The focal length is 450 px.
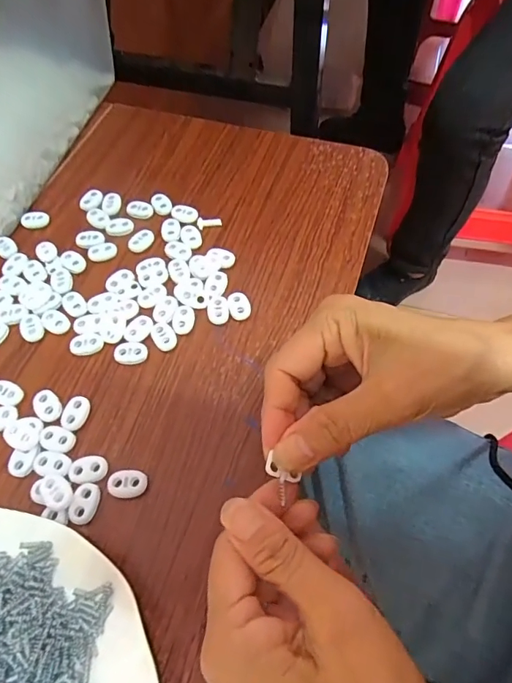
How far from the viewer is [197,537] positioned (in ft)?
0.831

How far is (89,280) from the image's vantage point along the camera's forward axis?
1.133 feet

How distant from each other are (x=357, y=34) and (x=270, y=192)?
983mm

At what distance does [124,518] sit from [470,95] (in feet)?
2.055

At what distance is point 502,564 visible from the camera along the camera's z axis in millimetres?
339

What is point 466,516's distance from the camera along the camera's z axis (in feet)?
1.191

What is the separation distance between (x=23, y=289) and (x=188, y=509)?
20.8 centimetres

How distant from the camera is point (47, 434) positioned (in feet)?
0.921

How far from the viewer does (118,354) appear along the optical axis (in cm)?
30.7

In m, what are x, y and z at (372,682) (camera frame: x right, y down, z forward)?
(0.038, 0.112, 0.148)

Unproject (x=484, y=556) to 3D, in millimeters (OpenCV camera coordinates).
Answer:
(176, 166, 346)

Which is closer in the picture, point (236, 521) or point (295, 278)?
point (236, 521)

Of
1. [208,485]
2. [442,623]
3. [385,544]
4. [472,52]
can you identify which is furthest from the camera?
[472,52]

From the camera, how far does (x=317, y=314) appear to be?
0.731ft

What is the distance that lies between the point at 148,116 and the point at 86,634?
435mm

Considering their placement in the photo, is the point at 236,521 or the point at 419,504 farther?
the point at 419,504

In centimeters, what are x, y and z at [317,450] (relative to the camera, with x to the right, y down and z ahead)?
(2.8, 4.9, 20.4)

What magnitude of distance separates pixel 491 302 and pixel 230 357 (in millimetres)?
841

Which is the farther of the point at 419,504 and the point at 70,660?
the point at 419,504

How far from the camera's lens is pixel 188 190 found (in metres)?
0.385

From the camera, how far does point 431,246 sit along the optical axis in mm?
764

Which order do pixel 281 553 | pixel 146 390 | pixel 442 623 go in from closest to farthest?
pixel 281 553
pixel 146 390
pixel 442 623

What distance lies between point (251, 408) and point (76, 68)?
0.422 metres
